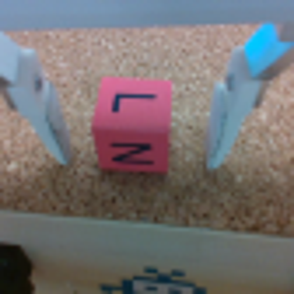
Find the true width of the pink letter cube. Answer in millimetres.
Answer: 35 mm
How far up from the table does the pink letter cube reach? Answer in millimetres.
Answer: 37 mm
